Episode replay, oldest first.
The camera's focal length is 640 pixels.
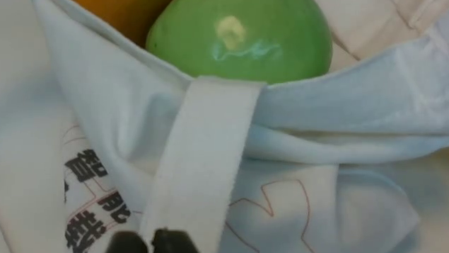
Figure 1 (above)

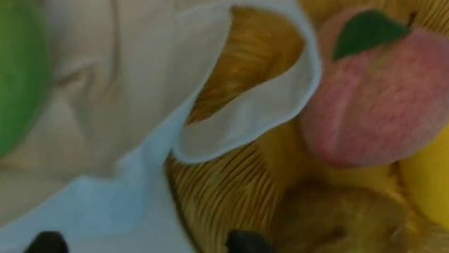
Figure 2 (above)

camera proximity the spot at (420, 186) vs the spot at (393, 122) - The spot at (393, 122).
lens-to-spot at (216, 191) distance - 32cm.
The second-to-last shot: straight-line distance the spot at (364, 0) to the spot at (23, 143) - 18cm.
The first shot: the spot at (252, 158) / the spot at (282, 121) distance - 2cm.
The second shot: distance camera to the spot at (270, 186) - 34cm.
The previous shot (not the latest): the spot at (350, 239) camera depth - 25cm.
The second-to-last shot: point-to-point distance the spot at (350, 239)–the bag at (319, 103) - 6cm.
